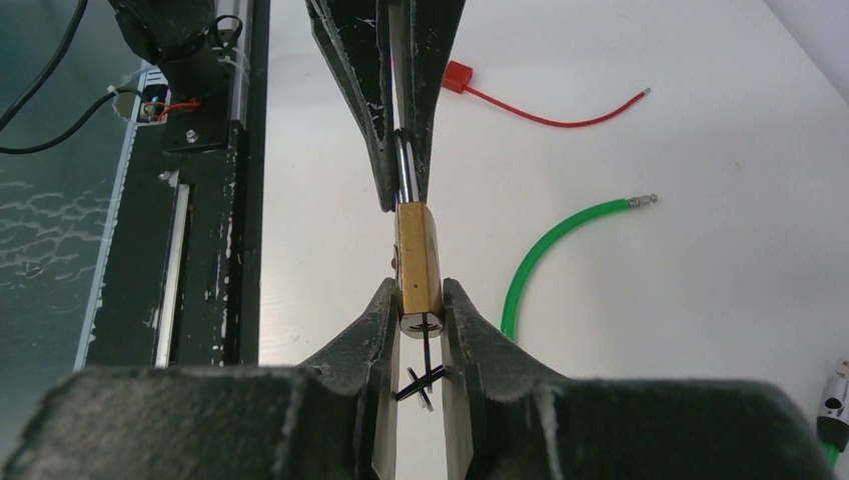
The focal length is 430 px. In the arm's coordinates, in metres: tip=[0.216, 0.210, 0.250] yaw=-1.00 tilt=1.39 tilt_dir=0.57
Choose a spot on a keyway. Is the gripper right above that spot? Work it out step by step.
Keyway: at (421, 323)
Where the gripper would land: (423, 289)
Offset right in the image ≈ 0.001 m
Offset up in the image ≈ -0.023 m
Image right, in the arm's axes = (cos(yaw), sin(yaw)) = (cos(-1.00), sin(-1.00)) = (0.540, -0.841)
Image up, in the arm's axes = (-sin(yaw), cos(yaw)) = (0.841, 0.540)
Move = offset right * image right + offset up * image up = 0.001 * (0.540, -0.841) + (-0.023) * (0.841, 0.540) = (-0.019, -0.013) m
Goal = tip + move = (0.216, 0.210) + (-0.019, -0.013) = (0.197, 0.197) m
Distance to move = sqrt((-0.019)^2 + (-0.013)^2) = 0.023 m
Lined up (within 0.02 m)? 0.023 >= 0.02, so no
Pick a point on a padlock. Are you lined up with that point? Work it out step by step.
Padlock: at (418, 265)
Where the gripper would land: (423, 289)
Offset right in the image ≈ 0.000 m
Offset up in the image ≈ -0.008 m (measured in the arm's xy plane; from this camera angle, the point appears above the landing spot)
Image right, in the arm's axes = (cos(yaw), sin(yaw)) = (cos(-1.00), sin(-1.00)) = (0.540, -0.841)
Image up, in the arm's axes = (-sin(yaw), cos(yaw)) = (0.841, 0.540)
Move = offset right * image right + offset up * image up = 0.000 * (0.540, -0.841) + (-0.008) * (0.841, 0.540) = (-0.007, -0.004) m
Goal = tip + move = (0.216, 0.210) + (-0.007, -0.004) = (0.209, 0.206) m
Distance to move = sqrt((-0.007)^2 + (-0.004)^2) = 0.008 m
Lined up (within 0.02 m)? 0.008 < 0.02, so yes
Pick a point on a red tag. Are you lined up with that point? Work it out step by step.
Red tag: at (458, 76)
Where the gripper would land: (423, 289)
Offset right in the image ≈ 0.034 m
Offset up in the image ≈ 0.367 m
Image right, in the arm's axes = (cos(yaw), sin(yaw)) = (cos(-1.00), sin(-1.00)) = (0.540, -0.841)
Image up, in the arm's axes = (-sin(yaw), cos(yaw)) = (0.841, 0.540)
Move = offset right * image right + offset up * image up = 0.034 * (0.540, -0.841) + 0.367 * (0.841, 0.540) = (0.327, 0.170) m
Goal = tip + move = (0.216, 0.210) + (0.327, 0.170) = (0.543, 0.380) m
Distance to move = sqrt(0.327^2 + 0.170^2) = 0.369 m
Lined up (within 0.02 m)? 0.369 >= 0.02, so no
